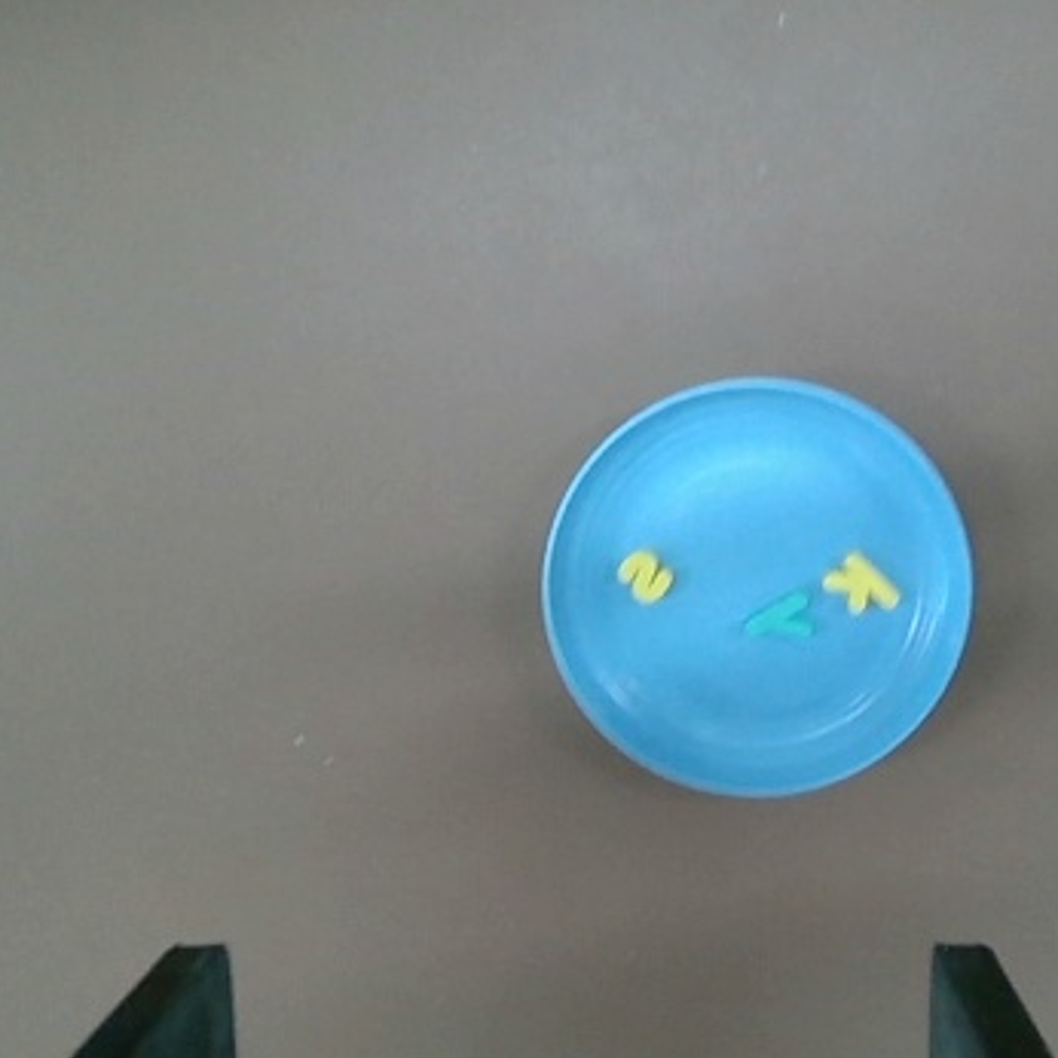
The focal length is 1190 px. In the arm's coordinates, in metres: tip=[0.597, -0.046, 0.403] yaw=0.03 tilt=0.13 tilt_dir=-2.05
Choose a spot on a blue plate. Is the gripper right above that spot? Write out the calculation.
Blue plate: pixel (756, 570)
Spot straight below the gripper: (693, 484)
Error right in the picture ≈ 0.030 m
Error up in the picture ≈ -0.041 m
Picture right, in the arm's axes = (cos(yaw), sin(yaw)) = (cos(0.03), sin(0.03)) = (1.000, 0.030)
Picture up, in the arm's axes = (-sin(yaw), cos(yaw)) = (-0.030, 1.000)
Move = error right · picture right + error up · picture up = 0.030 · (1.000, 0.030) + (-0.041) · (-0.030, 1.000) = (0.031, -0.040) m
Goal = tip + move = (0.597, -0.046) + (0.031, -0.040) = (0.628, -0.086) m
Length of the move = √(0.031² + (-0.040)²) = 0.051 m
Lined up (within 0.02 m)? 0.051 ≥ 0.02, so no
